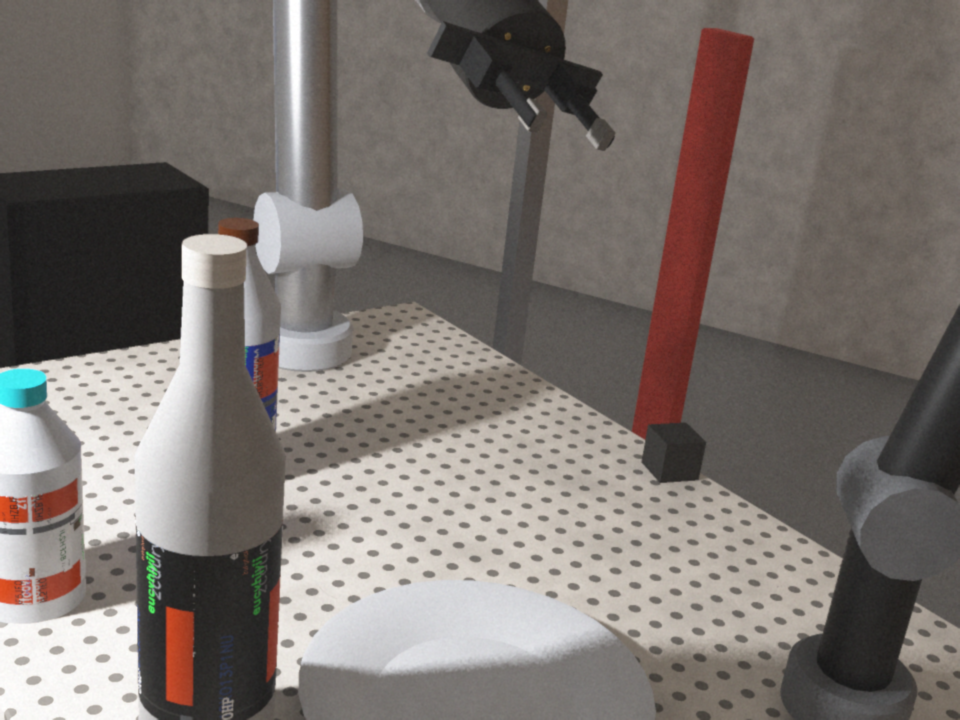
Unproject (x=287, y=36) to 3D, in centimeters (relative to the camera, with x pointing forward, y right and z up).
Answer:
(107.4, -17.6, 29.6)

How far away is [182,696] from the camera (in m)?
0.62

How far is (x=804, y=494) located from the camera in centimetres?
300.2

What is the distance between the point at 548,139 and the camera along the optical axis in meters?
2.24

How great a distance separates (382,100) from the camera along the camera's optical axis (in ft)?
14.30

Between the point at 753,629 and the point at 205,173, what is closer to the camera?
the point at 753,629

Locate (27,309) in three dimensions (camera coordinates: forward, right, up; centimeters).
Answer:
(262.9, -101.5, 11.3)

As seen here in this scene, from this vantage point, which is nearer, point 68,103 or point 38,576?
point 38,576

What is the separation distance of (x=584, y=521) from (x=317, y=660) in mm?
294

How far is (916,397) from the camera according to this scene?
672 mm

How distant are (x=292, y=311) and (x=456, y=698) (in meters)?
0.53

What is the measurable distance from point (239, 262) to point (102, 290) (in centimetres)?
229.8

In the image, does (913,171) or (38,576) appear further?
(913,171)

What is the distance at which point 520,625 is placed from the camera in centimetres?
79.5

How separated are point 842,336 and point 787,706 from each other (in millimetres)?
3292

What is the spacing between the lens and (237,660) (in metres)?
0.62

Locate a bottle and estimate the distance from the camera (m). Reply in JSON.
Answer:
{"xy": [209, 514], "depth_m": 0.576}

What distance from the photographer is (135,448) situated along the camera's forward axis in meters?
0.98
